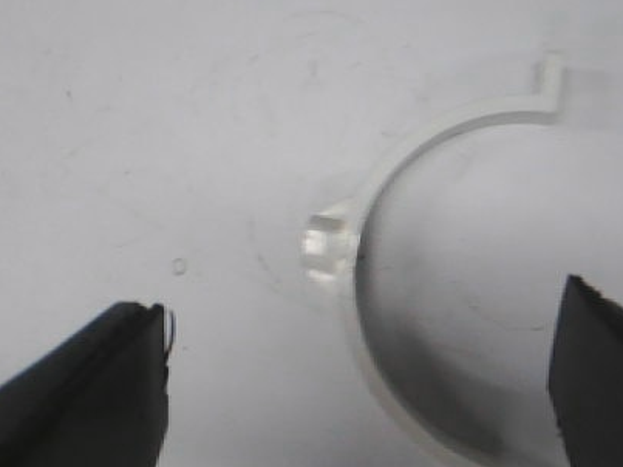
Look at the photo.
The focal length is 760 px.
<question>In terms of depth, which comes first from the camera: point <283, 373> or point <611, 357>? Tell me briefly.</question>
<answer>Looks like point <611, 357>.</answer>
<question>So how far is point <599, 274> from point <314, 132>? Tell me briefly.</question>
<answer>Roughly 10.8 cm.</answer>
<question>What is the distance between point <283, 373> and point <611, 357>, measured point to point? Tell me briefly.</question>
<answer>Around 16.8 cm.</answer>
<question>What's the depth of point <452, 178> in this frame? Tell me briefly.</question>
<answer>Roughly 25.7 cm.</answer>
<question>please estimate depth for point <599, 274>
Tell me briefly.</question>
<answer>About 24.8 cm.</answer>
